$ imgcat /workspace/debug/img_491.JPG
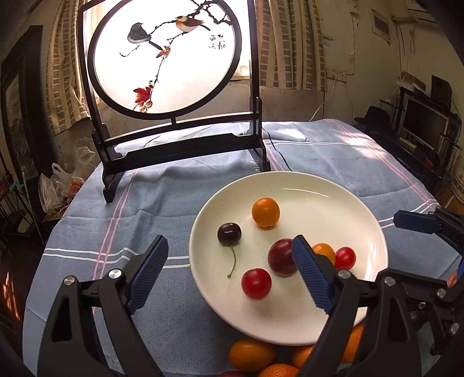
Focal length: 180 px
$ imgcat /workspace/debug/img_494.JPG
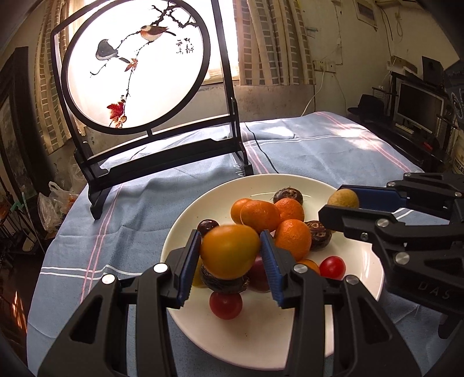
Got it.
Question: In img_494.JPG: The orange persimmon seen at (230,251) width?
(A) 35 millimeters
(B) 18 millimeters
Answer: (A) 35 millimeters

